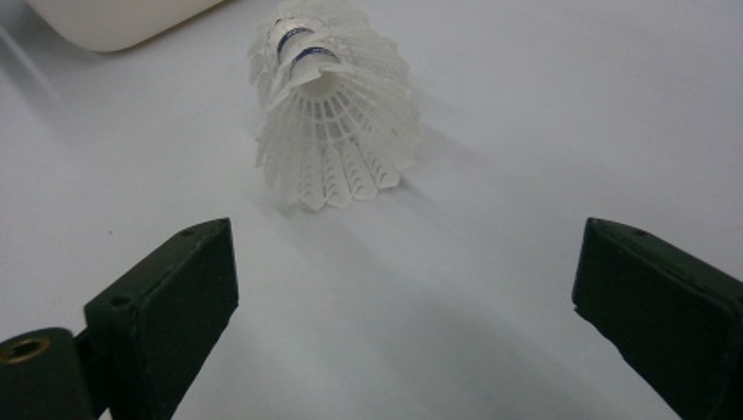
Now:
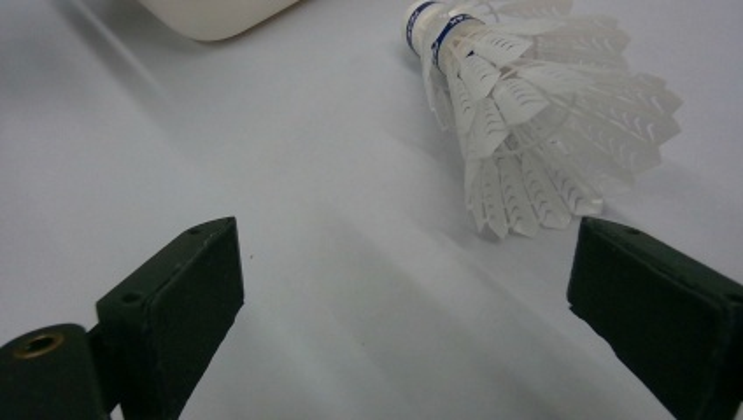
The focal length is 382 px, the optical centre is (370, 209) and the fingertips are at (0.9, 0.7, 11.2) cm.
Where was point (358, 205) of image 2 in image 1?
[208, 188]
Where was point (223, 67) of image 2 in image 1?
[117, 75]
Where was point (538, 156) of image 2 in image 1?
[356, 142]
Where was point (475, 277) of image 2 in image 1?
[290, 242]
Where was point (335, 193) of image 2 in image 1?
[192, 179]
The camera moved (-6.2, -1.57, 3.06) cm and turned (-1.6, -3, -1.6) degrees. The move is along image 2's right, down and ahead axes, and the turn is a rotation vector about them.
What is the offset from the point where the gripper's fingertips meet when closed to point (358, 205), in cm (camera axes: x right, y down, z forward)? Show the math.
In image 1: (208, 188)
Lens distortion: small
Corrected for the turn = (208, 188) rotated by (1.6, 3, 1.6) degrees = (232, 174)
Disparity in x = 232 - 358 = -126 px
Pixels from centre = 232 - 370 = -138 px
Depth = (focal length * move right - pixels from centre * move ahead) / disparity = (382 * (-6.2) - (-138) * 3.06) / (-126) = (-2368.4 - (-422.28)) / (-126) = -1946.12 / (-126) = 15.4 cm
Right of the camera = (x - centre x) * depth / focal length = (358 - 370) * 15.4 / 382 = -0.5 cm
Down from the camera = (y - centre y) * depth / focal length = (205 - 209) * 15.4 / 382 = -0.2 cm
From the fingertips = (right, down, depth) - fingertips = (-0.5, -0.2, 15.4) - (0.9, 0.7, 11.2) = (-1.4, -0.9, 4.2) cm
If I closed now, would that point be between the fingertips? no
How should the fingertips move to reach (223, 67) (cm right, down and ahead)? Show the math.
In image 1: (117, 75)
Lens distortion: small
Corrected for the turn = (117, 75) rotated by (1.6, 3, 1.6) degrees = (146, 61)
Disparity in x = 146 - 223 = -77 px
Pixels from centre = 146 - 370 = -224 px
Depth = (focal length * move right - pixels from centre * move ahead) / disparity = (382 * (-6.2) - (-224) * 3.06) / (-77) = (-2368.4 - (-685.44)) / (-77) = -1682.96 / (-77) = 21.9 cm
Right of the camera = (x - centre x) * depth / focal length = (223 - 370) * 21.9 / 382 = -8.4 cm
Down from the camera = (y - centre y) * depth / focal length = (67 - 209) * 21.9 / 382 = -8.1 cm
From the fingertips = (right, down, depth) - fingertips = (-8.4, -8.1, 21.9) - (0.9, 0.7, 11.2) = (-9.3, -8.8, 10.7) cm
If I closed now, would that point be between the fingertips? no
